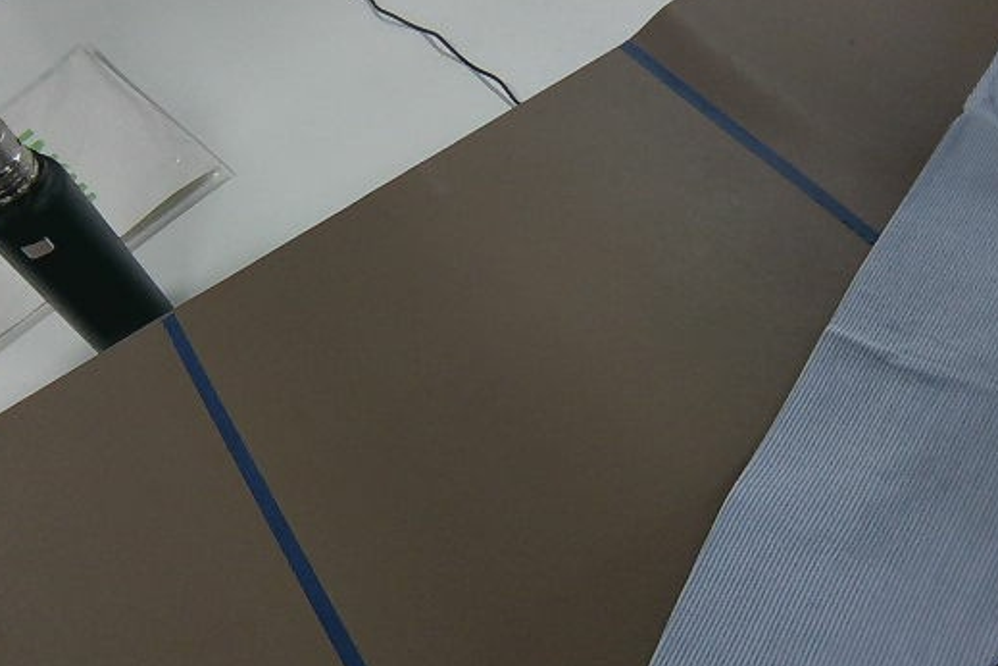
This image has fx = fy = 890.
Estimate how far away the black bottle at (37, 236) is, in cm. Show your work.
True size ≈ 6.5 cm
Endpoints: (8, 260), (85, 199)
Size in the image = sqrt((85 - 8)^2 + (260 - 199)^2) = 98 px
Distance from the camera = focal length * true size / size in the image = 890 * 6.5 / 98 = 59.0 cm
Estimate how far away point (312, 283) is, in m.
0.619
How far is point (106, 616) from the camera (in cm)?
51.7
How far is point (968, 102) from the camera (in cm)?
59.9
